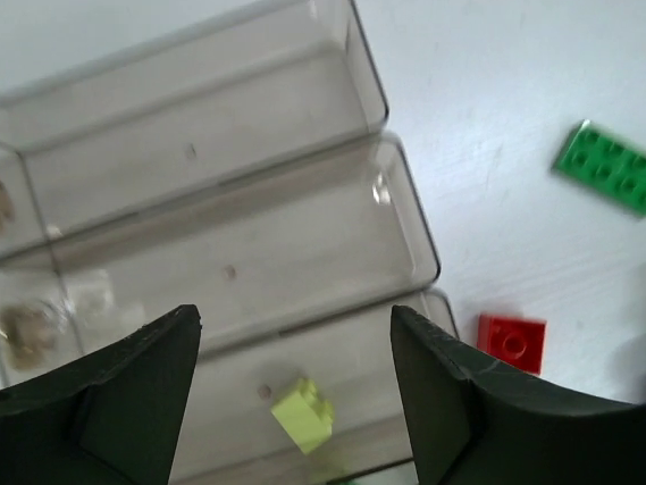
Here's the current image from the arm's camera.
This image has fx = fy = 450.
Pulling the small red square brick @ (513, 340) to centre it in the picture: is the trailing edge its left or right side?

right

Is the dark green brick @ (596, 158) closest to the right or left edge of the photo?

right

